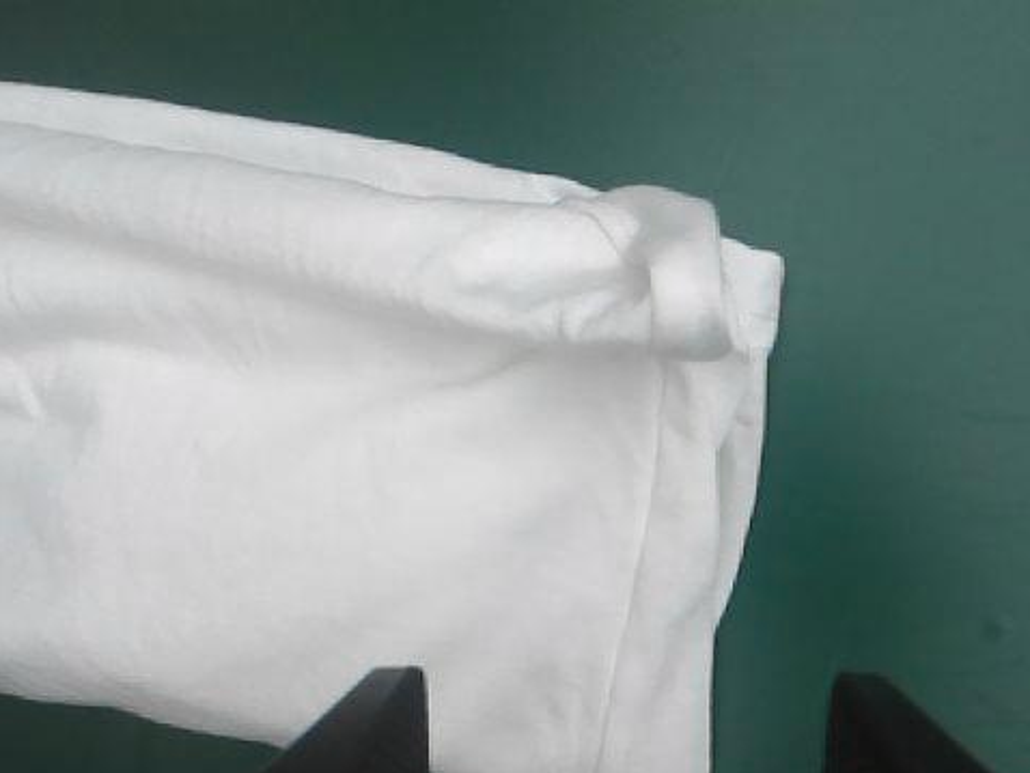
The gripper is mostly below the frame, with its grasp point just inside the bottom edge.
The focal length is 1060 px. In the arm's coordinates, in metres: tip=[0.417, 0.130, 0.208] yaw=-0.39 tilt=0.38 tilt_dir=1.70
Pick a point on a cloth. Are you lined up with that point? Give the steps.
Cloth: pixel (302, 408)
Spot straight below the gripper: (721, 594)
Error right in the image ≈ -0.100 m
Error up in the image ≈ 0.040 m
Image right, in the arm's axes = (cos(yaw), sin(yaw)) = (cos(-0.39), sin(-0.39)) = (0.925, -0.380)
Image up, in the arm's axes = (-sin(yaw), cos(yaw)) = (0.380, 0.925)
Move = error right * image right + error up * image up = -0.100 * (0.925, -0.380) + 0.040 * (0.380, 0.925) = (-0.077, 0.075) m
New position = tip + move = (0.417, 0.130) + (-0.077, 0.075) = (0.340, 0.205) m
Distance to move = sqrt((-0.077)^2 + 0.075^2) = 0.107 m
Lined up (within 0.02 m)? 0.107 >= 0.02, so no
